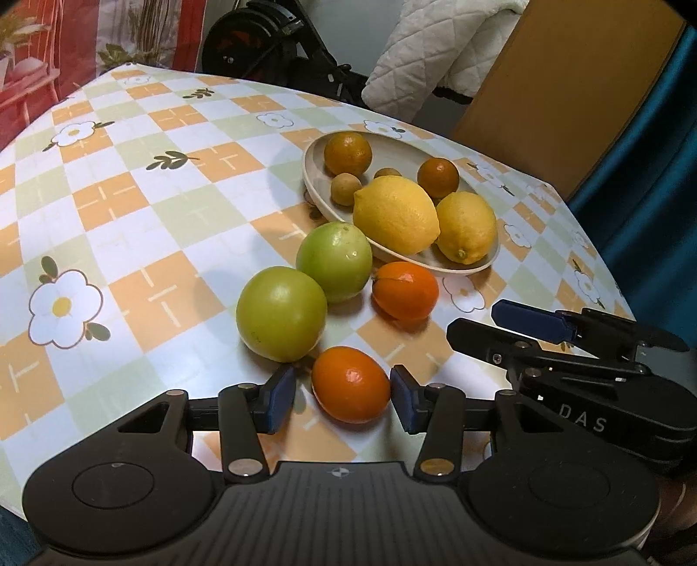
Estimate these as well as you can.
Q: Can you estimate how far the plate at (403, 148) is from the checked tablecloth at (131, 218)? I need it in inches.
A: about 11.2 in
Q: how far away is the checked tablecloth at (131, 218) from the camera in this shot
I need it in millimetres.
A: about 196 mm
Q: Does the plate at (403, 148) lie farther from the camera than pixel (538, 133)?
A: no
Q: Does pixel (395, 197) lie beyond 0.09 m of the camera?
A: yes
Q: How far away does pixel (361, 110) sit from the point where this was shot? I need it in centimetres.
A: about 44.1 cm
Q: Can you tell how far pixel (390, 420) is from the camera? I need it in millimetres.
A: about 175 mm
